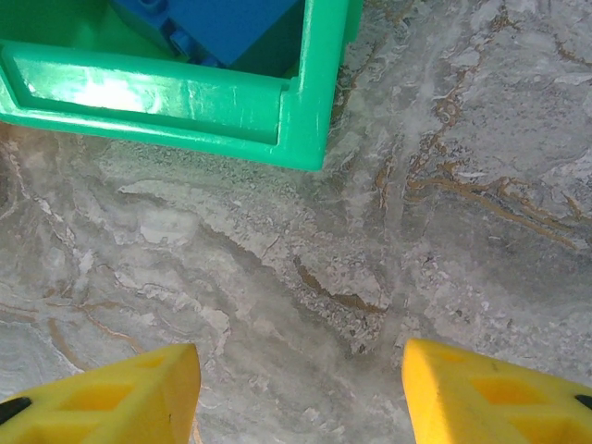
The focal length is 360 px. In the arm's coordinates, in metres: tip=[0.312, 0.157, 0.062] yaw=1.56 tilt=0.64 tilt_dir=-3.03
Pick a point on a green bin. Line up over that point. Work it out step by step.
Green bin: pixel (277, 101)
Going straight down, the gripper lands at: (311, 338)
Gap right in the picture ≈ -0.006 m
Gap up in the picture ≈ 0.074 m
Picture right, in the arm's axes = (cos(yaw), sin(yaw)) = (cos(1.56), sin(1.56)) = (0.011, 1.000)
Picture up, in the arm's axes = (-sin(yaw), cos(yaw)) = (-1.000, 0.011)
Move = gap right * picture right + gap up * picture up = -0.006 * (0.011, 1.000) + 0.074 * (-1.000, 0.011) = (-0.074, -0.005) m
Goal = tip + move = (0.312, 0.157) + (-0.074, -0.005) = (0.238, 0.152) m
Length of the move = sqrt((-0.074)^2 + (-0.005)^2) = 0.074 m
Lined up before the move (within 0.02 m)? 0.074 >= 0.02, so no
